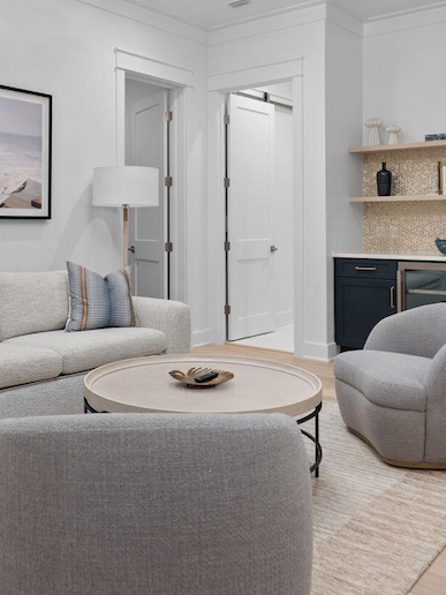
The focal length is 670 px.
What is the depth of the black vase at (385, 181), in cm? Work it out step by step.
Edges: (383, 161), (383, 197)
True size ≈ 30.3 cm
Apparent size = 197 - 161 = 36 px
Distance = focal length · true size / apparent size = 670 · 30.3 / 36 = 563.9 cm
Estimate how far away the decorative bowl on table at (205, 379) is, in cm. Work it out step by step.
Edges: (169, 376), (234, 376)
True size ≈ 26.3 cm
Apparent size = 234 - 169 = 65 px
Distance = focal length · true size / apparent size = 670 · 26.3 / 65 = 271.1 cm
